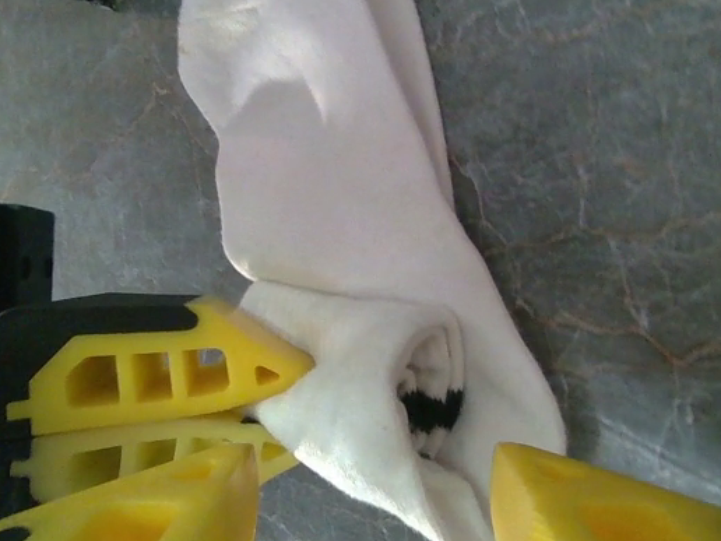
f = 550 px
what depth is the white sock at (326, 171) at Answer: 14.6 centimeters.
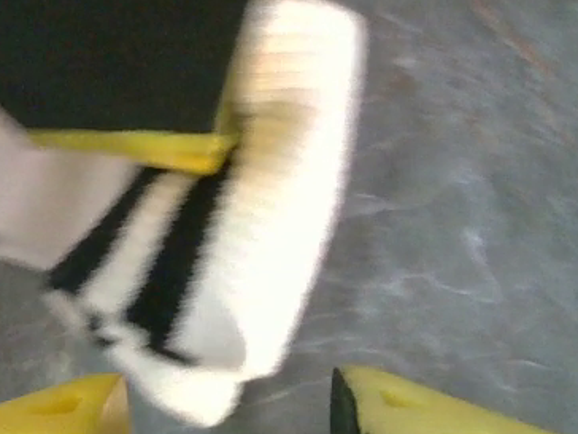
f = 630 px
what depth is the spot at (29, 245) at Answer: 14.3 centimeters.
